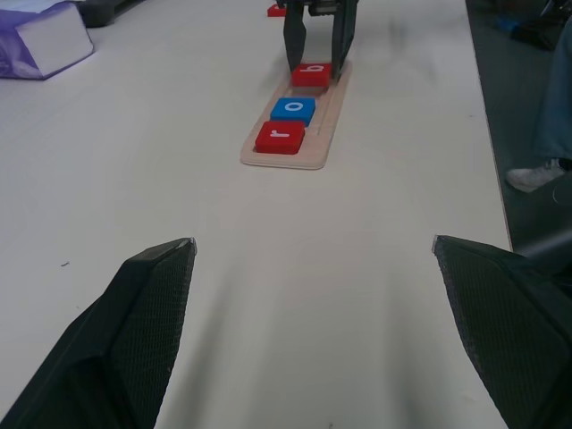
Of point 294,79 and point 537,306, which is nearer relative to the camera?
point 537,306

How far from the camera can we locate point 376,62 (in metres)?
0.343

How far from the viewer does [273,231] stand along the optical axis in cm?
20.0

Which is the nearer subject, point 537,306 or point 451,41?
point 537,306

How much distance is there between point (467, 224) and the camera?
7.70 inches

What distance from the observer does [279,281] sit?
176 mm

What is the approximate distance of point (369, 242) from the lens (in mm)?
185

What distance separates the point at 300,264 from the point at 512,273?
0.382 ft

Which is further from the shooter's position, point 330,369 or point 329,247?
point 329,247

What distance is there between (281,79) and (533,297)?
312 mm

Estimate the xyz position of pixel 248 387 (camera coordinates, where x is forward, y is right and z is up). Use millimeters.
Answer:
(143, -18, -70)

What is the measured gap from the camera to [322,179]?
0.742ft

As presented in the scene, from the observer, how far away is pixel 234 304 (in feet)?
0.558

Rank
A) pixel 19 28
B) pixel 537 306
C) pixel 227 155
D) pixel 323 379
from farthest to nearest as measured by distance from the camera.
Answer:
pixel 19 28 → pixel 227 155 → pixel 323 379 → pixel 537 306

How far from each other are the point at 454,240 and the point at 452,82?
0.261 m

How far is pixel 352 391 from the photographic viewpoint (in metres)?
0.136

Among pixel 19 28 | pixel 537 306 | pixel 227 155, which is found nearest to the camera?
pixel 537 306

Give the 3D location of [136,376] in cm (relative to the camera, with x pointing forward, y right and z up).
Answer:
(6.6, -3.0, -3.0)

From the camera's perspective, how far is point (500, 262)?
76 millimetres

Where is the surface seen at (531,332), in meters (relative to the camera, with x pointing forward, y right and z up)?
(0.064, 0.044, -0.021)

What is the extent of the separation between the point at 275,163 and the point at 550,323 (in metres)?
0.195

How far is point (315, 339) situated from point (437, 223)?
9.6cm

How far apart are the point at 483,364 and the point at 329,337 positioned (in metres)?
0.079
